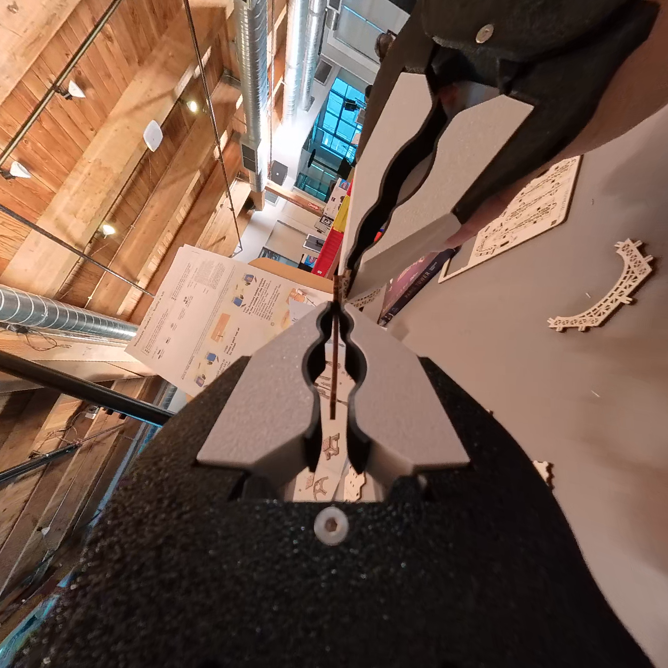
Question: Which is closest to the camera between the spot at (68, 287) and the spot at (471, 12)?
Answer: spot at (471, 12)

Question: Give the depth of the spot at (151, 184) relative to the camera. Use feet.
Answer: 13.3

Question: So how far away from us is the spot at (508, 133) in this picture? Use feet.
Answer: 0.3

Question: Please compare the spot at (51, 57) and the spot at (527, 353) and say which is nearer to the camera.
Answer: spot at (527, 353)

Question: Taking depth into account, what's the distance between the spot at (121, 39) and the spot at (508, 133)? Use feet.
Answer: 14.6

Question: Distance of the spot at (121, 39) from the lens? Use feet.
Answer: 9.0

